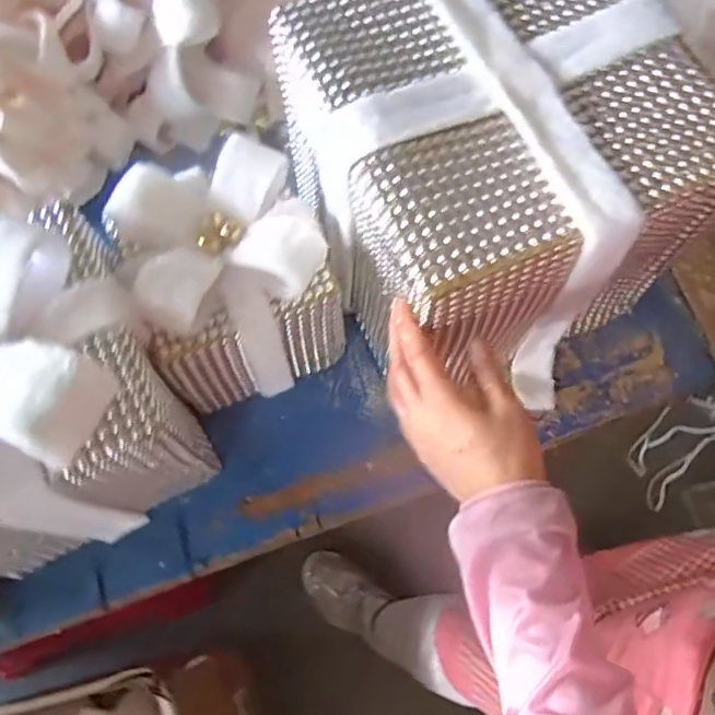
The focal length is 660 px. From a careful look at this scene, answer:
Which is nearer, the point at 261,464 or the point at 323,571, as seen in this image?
the point at 261,464

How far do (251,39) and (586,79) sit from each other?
1.403 ft

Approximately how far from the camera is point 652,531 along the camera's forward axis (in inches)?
55.53

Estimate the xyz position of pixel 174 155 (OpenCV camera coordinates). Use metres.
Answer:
(-0.210, -0.231, 0.751)

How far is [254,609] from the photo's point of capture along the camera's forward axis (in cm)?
130.7

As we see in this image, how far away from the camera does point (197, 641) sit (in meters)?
1.227

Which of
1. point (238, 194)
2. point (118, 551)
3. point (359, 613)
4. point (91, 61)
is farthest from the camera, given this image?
point (359, 613)

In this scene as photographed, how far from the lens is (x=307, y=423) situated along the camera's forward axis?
0.644 meters

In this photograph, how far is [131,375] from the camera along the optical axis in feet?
1.481

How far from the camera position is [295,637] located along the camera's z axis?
52.03 inches

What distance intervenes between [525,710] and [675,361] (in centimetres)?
43.8

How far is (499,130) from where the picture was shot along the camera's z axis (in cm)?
44.7

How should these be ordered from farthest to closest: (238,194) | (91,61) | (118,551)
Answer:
(91,61) → (118,551) → (238,194)

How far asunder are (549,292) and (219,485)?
1.140ft

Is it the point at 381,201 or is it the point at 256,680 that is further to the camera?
the point at 256,680

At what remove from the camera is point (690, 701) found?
0.447 m

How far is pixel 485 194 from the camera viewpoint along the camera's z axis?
429 mm

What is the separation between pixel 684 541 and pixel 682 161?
47.1 centimetres

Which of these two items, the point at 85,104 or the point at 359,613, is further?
the point at 359,613

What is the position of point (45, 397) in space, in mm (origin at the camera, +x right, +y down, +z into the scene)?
(-187, 24, 394)

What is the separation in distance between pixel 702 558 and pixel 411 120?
55.7cm

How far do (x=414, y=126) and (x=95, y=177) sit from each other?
47.2cm

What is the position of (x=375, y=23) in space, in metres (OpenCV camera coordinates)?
(0.013, -0.246, 0.484)
